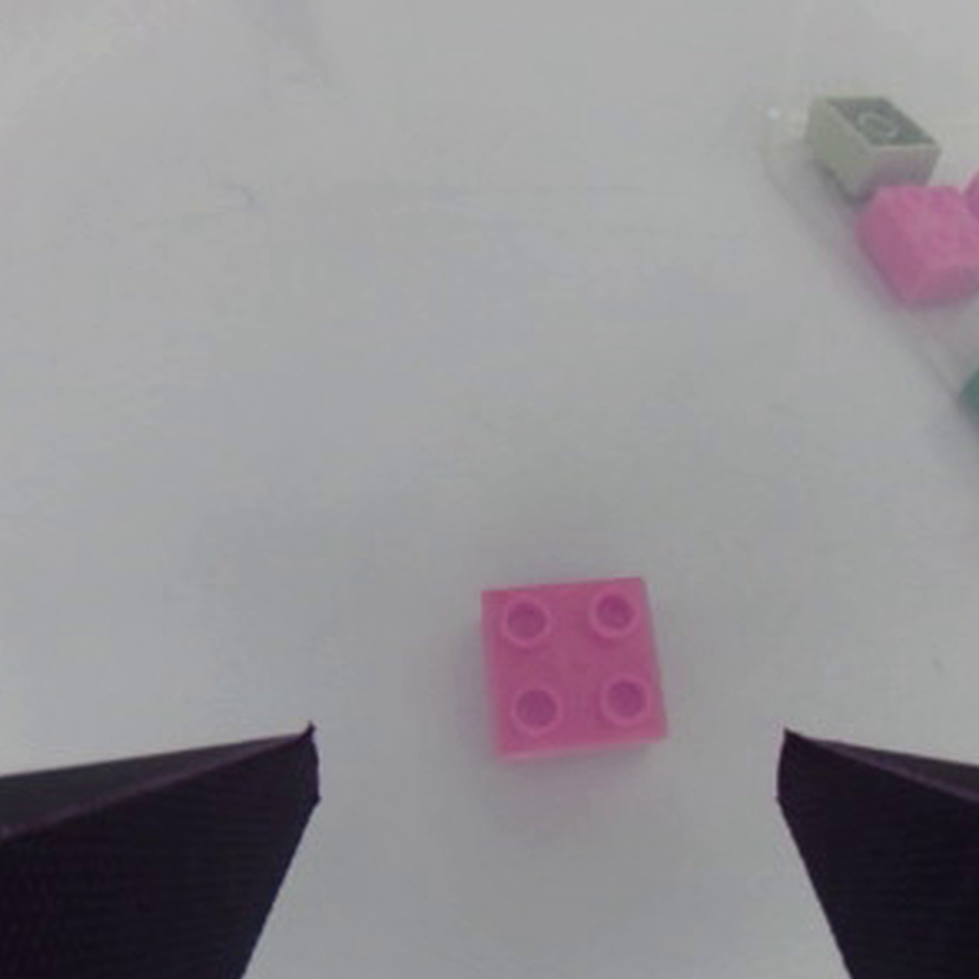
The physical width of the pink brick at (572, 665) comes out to 31 millimetres.
